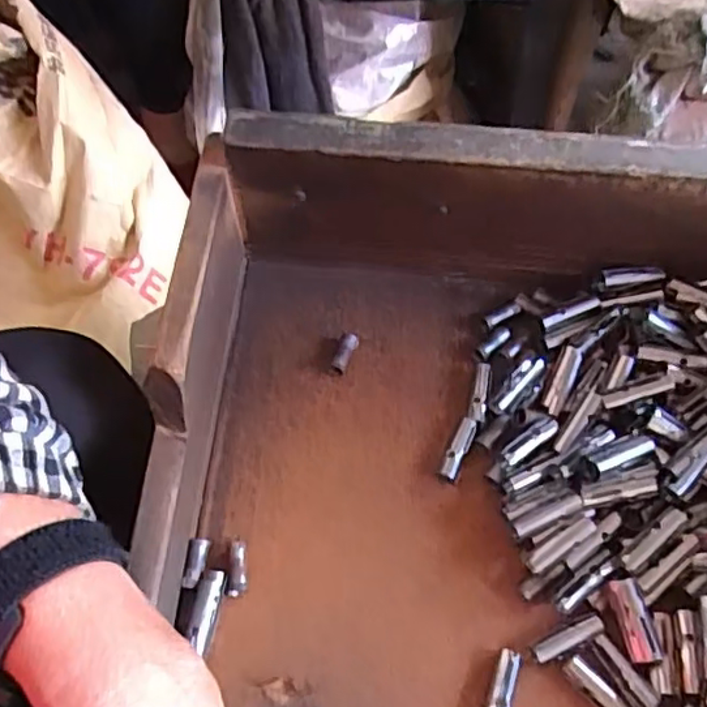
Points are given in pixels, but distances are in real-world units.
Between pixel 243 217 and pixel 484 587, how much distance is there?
0.796ft

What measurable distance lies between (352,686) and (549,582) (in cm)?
10.8

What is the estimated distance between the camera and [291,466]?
405mm

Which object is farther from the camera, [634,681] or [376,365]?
[376,365]

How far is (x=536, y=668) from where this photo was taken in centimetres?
35.2

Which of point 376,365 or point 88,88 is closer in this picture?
point 376,365

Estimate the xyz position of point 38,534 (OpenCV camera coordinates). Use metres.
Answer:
(-0.121, 0.069, 0.282)

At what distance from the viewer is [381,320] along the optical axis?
44.9 cm

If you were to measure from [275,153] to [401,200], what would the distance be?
2.94 inches

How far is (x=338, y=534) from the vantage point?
15.29 inches

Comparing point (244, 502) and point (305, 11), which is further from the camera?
point (305, 11)

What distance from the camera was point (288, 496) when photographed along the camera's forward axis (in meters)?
0.398

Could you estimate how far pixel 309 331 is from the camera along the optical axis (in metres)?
0.445

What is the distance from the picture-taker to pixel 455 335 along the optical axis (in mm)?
446

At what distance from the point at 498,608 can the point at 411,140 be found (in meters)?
0.238

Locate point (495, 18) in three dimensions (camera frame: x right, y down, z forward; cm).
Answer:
(16.4, -39.1, 86.6)

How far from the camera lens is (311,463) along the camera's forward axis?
40.7 cm

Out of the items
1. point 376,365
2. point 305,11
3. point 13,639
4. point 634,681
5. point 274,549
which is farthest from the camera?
point 305,11

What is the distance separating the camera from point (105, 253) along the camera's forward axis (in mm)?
662

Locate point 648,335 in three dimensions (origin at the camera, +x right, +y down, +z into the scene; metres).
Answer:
(0.162, -0.010, 0.409)

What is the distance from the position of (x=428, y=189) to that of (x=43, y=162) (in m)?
0.406

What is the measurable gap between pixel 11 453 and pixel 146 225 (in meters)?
0.456

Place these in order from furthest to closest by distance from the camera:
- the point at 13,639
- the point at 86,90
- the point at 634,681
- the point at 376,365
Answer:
the point at 86,90, the point at 376,365, the point at 634,681, the point at 13,639
